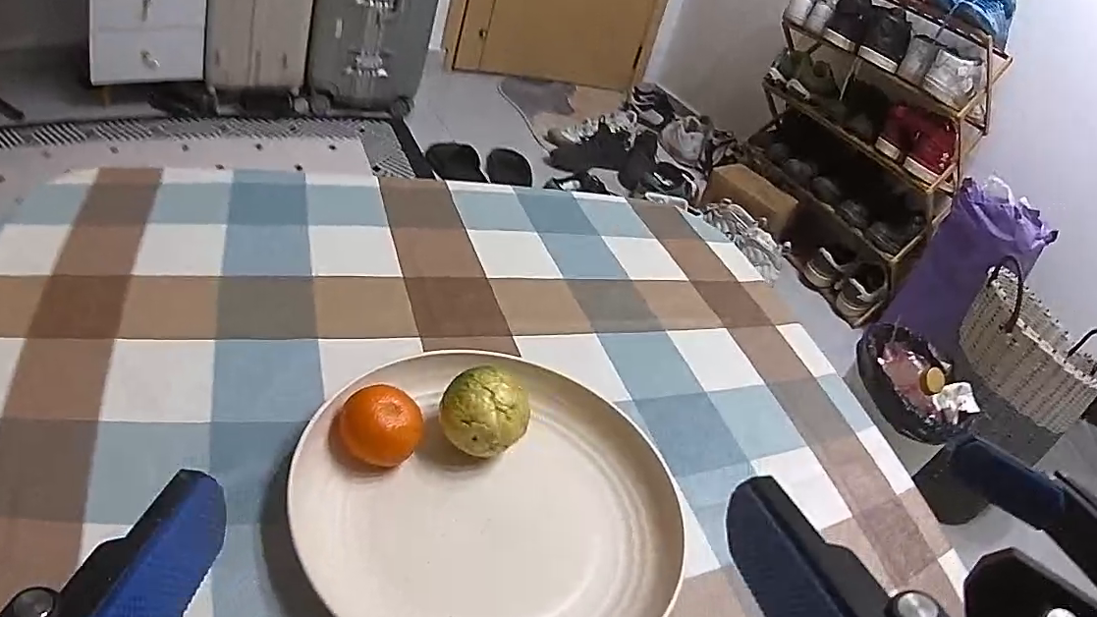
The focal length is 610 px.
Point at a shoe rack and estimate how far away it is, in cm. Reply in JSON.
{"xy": [973, 122], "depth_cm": 116.1}
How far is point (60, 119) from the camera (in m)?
1.410
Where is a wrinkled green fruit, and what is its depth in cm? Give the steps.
Pixel: (482, 401)
Edges: (452, 444), (515, 380)
Apparent span = √((515 - 452)² + (444 - 380)²) = 90 px
Real span ≈ 4.6 cm
Depth = focal length × real span / apparent span = 610 × 4.6 / 90 = 31.2 cm
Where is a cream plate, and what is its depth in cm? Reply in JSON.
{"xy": [526, 570], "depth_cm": 27.4}
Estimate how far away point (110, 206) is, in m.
0.425
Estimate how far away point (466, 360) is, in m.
0.350
